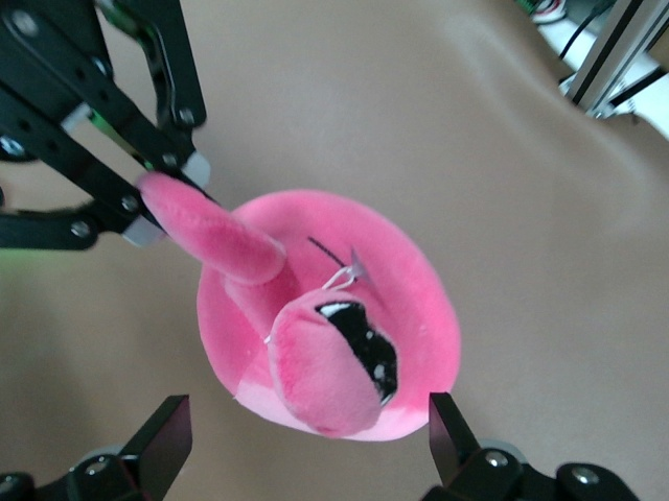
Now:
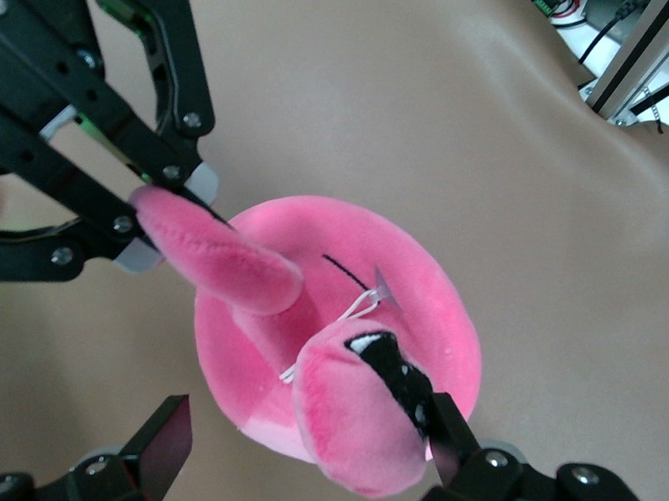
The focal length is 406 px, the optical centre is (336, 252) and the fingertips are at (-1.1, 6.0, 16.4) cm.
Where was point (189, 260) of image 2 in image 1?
[185, 232]
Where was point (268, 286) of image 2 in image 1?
[253, 257]
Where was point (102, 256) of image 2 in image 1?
[113, 230]
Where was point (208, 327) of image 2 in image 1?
[206, 300]
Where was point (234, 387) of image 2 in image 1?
[227, 353]
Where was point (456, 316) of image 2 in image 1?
[433, 297]
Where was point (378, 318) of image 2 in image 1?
[352, 292]
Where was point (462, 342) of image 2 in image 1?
[438, 321]
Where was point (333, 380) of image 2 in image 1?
[302, 336]
